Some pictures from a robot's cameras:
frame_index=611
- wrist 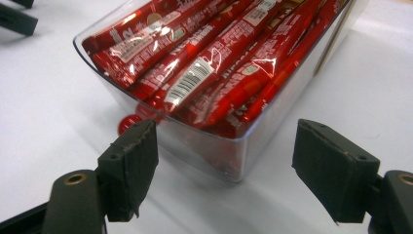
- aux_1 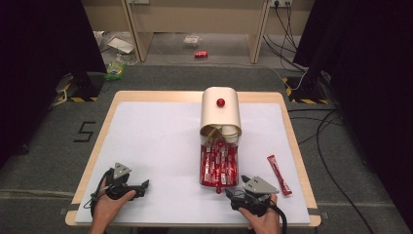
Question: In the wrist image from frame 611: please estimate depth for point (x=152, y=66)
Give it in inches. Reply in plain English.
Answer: It's roughly 5.5 in from the lens.

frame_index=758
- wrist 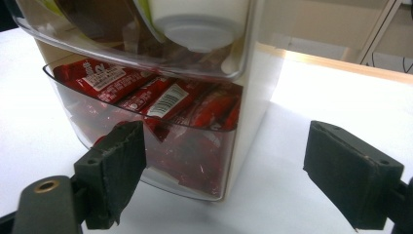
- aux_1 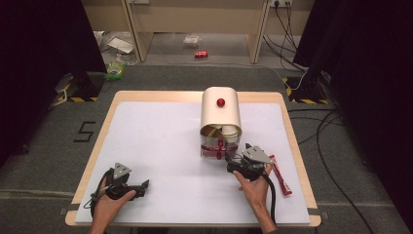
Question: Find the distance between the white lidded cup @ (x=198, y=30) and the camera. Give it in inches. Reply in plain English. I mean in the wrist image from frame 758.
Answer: The camera is 2.8 in from the white lidded cup @ (x=198, y=30).

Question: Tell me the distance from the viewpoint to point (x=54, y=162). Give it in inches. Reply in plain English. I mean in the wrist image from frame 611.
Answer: It's about 5.6 in away.

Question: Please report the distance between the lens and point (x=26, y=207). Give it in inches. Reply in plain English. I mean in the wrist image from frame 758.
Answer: 2.0 in, roughly.

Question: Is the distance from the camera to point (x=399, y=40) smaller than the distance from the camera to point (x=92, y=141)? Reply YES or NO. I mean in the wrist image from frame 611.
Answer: NO

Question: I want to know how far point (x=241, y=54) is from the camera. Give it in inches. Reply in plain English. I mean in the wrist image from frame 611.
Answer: It's roughly 5.1 in from the lens.

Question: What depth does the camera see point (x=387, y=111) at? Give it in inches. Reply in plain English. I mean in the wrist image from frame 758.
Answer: I'd say 9.6 in.

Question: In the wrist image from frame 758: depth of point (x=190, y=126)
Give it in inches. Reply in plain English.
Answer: Roughly 4.0 in.

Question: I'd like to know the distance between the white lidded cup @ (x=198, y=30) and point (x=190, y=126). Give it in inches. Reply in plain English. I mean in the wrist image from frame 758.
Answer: I get 1.8 in.

